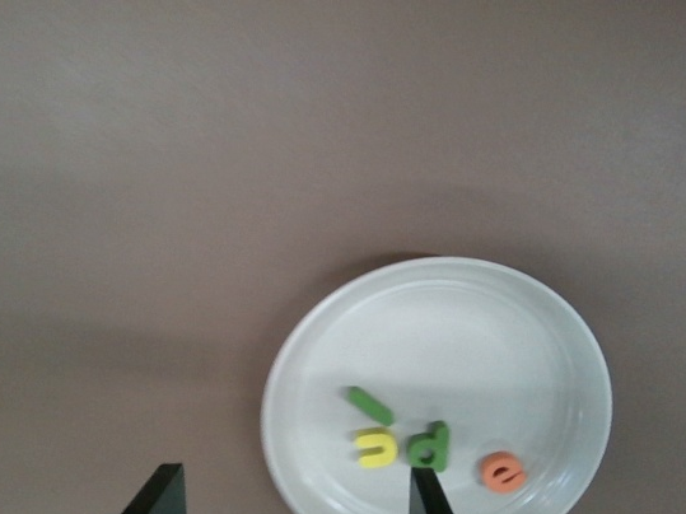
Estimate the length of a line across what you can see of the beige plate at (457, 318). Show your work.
True span ≈ 20.7 cm
Opposite edges: (263, 444), (608, 375)
Span in the image = √((608 − 263)² + (444 − 375)²) = 352 px
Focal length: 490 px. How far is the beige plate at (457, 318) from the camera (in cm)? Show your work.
Distance from the camera = focal length × true span ÷ span in the image = 490 × 20.7 ÷ 352 = 28.8 cm
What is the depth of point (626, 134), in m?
0.267
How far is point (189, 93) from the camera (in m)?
0.266
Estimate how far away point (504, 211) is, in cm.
28.1
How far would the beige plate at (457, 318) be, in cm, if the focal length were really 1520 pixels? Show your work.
Distance from the camera = focal length × true span ÷ span in the image = 1520 × 20.7 ÷ 352 = 89.4 cm
